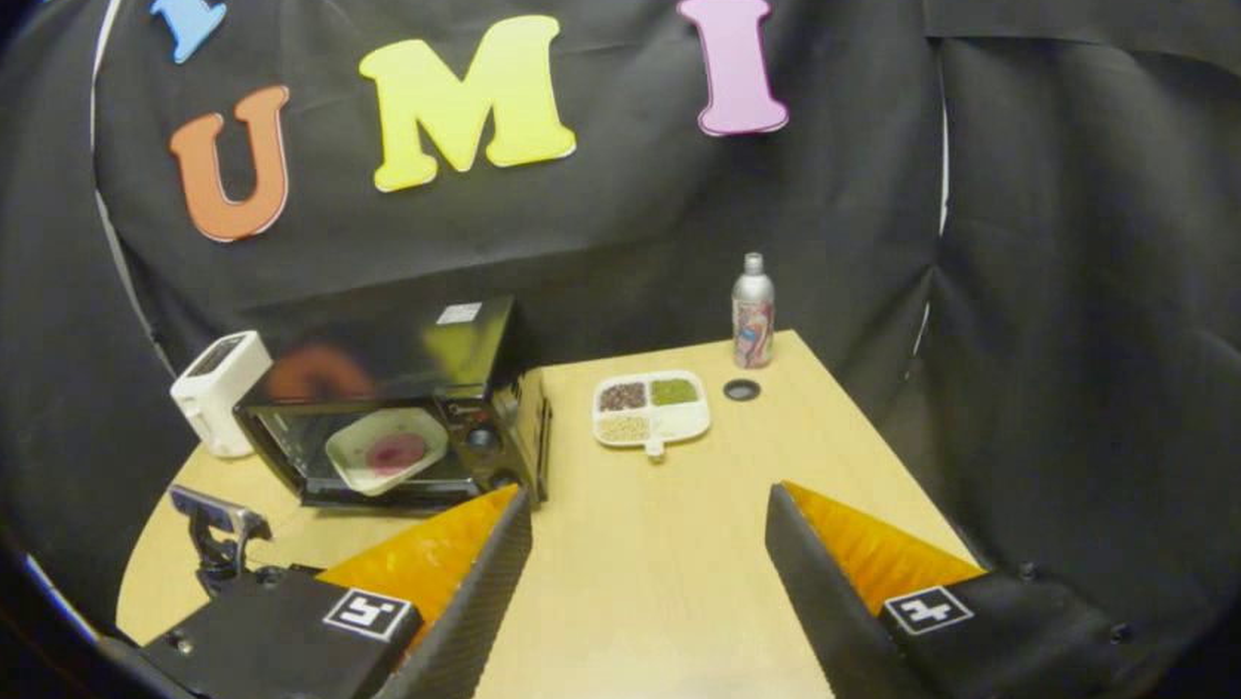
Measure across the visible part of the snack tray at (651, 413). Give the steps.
True span ≈ 16.3 cm
Edges: (592, 418), (709, 409)
Apparent span = sqrt((709 - 592)^2 + (418 - 409)^2) = 117 px
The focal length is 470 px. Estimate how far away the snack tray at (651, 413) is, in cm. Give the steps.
Depth = focal length * true span / apparent span = 470 * 16.3 / 117 = 65.5 cm
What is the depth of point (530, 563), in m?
0.430
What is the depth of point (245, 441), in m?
0.580
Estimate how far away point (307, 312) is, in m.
0.818
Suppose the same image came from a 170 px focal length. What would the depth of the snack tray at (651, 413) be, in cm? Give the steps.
Depth = focal length * true span / apparent span = 170 * 16.3 / 117 = 23.7 cm
